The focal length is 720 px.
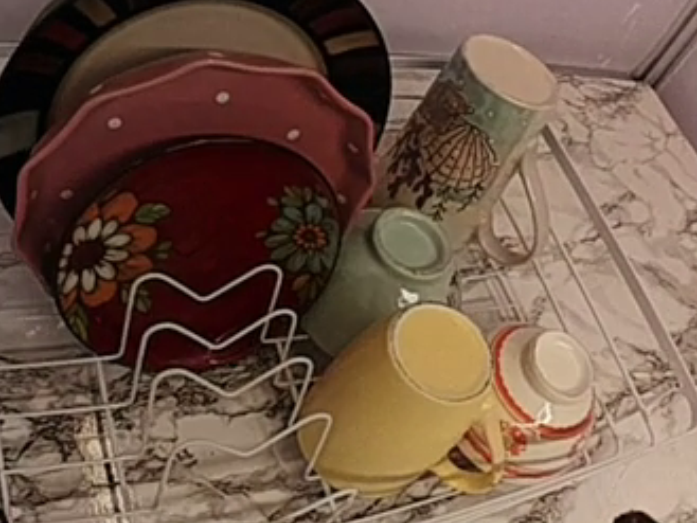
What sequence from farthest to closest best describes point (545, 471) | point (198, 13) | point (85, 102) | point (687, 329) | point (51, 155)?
1. point (687, 329)
2. point (545, 471)
3. point (198, 13)
4. point (51, 155)
5. point (85, 102)

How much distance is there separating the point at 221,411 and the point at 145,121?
0.608ft

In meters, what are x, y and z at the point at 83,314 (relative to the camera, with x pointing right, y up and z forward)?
(-0.141, -0.030, 0.365)

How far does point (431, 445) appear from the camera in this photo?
34.5cm

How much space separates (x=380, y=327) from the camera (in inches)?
13.47

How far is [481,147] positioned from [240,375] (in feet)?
0.69

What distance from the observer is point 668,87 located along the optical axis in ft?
2.89

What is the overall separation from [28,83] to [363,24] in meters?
0.17

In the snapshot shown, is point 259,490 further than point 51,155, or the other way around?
point 259,490

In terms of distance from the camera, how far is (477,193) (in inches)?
18.89

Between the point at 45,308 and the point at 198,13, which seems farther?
the point at 45,308

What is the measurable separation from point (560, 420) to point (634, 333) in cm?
21.3

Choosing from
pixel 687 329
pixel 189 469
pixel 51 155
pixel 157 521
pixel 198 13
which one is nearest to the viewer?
pixel 51 155

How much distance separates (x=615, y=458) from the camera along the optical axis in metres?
0.50

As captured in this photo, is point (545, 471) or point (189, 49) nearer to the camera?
point (189, 49)

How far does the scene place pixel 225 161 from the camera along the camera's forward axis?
0.35 metres

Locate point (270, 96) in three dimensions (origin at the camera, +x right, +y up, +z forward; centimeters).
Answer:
(-3.7, 7.9, 33.5)

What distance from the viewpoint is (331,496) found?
0.41 m

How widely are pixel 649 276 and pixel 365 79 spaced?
0.39 metres

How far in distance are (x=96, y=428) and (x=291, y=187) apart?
6.93 inches

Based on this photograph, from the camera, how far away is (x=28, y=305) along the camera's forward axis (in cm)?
40.5

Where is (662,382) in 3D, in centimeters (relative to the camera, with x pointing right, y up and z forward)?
(26.6, -10.6, 56.6)

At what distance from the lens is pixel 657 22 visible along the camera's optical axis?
2.668 ft
